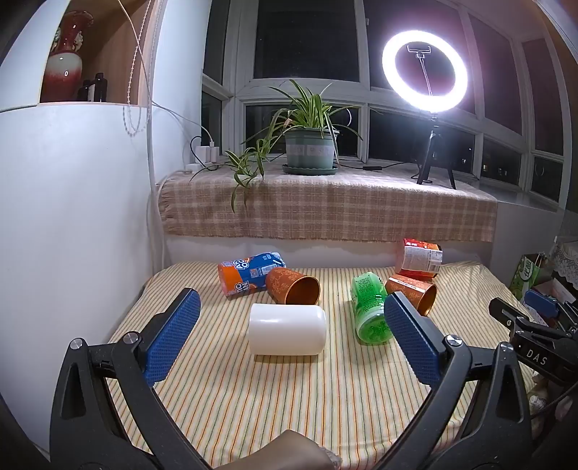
how far is the orange-and-blue drink can at pixel (249, 273) from the red-and-white labelled can at pixel (419, 259) in real life
I need it in cm. 34.2
how far is the checked beige cloth at pixel (325, 210) from the spot at (346, 111) in real life
I need it in cm. 86.8
how far is the green pot at pixel (311, 145) from the black tripod at pixel (429, 152) in real life
I need it in cm. 31.7
how far is the smooth white cylindrical cup at pixel (288, 330) from the yellow striped tablecloth at pixel (289, 398) in real life
I need it in cm. 8.8
how far is the green translucent plastic bottle at pixel (369, 308) from the spot at (222, 152) in real life
I need it in cm. 104.9
how far is the spot at (319, 93) from the spot at (394, 400) in real life
I need it in cm. 120.4
What's the distance from my viewpoint to the spot at (450, 230)? I need it in cm. 46.5
Which is the far one, the black tripod at pixel (429, 152) or the smooth white cylindrical cup at pixel (288, 330)? black tripod
